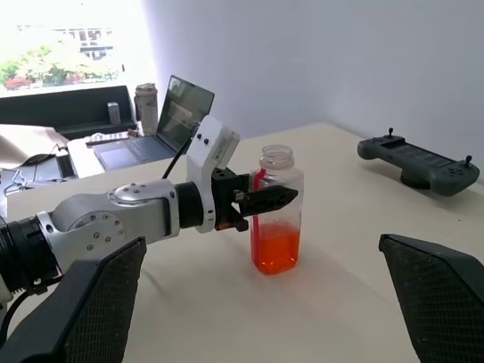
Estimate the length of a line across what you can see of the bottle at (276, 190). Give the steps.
Physical span ≈ 15.9 cm
Opposite edges: (276, 144), (276, 273)
Span in the image = 273 − 144 = 129 px
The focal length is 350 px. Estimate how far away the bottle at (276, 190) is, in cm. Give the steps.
Depth = focal length × physical span / span in the image = 350 × 15.9 / 129 = 43.1 cm
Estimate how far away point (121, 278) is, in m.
0.084
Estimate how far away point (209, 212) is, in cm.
37.3
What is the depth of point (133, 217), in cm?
32.8
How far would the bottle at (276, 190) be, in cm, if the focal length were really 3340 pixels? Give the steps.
Depth = focal length × physical span / span in the image = 3340 × 15.9 / 129 = 411.7 cm
